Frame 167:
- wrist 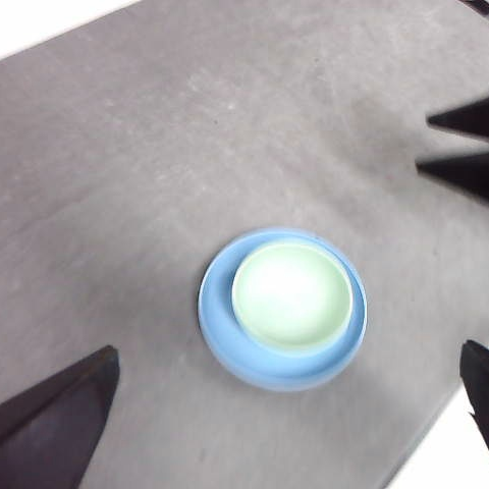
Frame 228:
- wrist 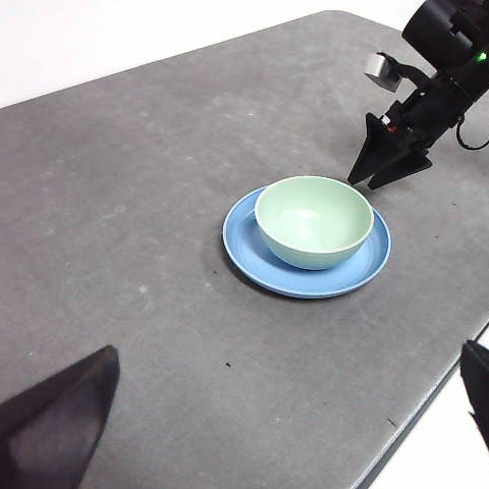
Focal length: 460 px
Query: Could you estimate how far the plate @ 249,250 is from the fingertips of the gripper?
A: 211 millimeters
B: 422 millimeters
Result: B
